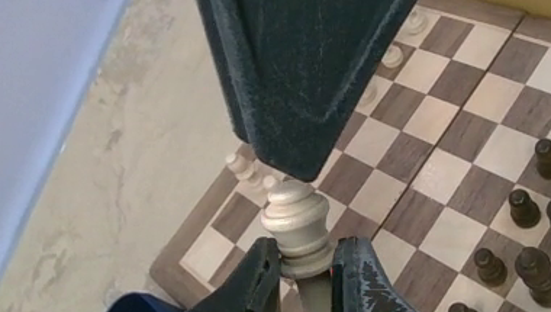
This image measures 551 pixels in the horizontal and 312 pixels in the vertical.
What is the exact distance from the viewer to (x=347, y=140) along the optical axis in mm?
425

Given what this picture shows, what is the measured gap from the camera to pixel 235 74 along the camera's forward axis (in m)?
0.11

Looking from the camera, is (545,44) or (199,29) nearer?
(545,44)

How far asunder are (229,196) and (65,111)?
0.31 m

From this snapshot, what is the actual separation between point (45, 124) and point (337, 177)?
0.38m

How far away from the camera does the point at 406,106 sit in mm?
413

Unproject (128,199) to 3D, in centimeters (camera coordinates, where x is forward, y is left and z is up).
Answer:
(55.3, 12.4, -3.7)

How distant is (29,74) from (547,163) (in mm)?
523

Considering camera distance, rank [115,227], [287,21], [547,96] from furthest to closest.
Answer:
[115,227]
[547,96]
[287,21]

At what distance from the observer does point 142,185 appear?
55.1 centimetres

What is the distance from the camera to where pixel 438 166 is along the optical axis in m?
0.38

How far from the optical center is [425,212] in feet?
1.20

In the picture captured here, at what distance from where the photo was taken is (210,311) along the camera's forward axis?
0.328 ft

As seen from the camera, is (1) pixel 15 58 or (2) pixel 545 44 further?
(1) pixel 15 58

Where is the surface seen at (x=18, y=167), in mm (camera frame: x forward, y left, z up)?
(643, 249, -11)

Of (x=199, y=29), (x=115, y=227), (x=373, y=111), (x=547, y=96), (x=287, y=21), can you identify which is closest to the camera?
(x=287, y=21)

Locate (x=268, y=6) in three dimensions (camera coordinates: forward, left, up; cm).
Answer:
(11.0, 0.1, 2.6)

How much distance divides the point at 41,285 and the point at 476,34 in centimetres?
41.2

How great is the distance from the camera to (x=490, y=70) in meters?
0.39

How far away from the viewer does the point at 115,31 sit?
705 millimetres

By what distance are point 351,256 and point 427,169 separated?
26.4cm

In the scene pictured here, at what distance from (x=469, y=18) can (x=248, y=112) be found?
349 millimetres

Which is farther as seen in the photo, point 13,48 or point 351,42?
point 13,48
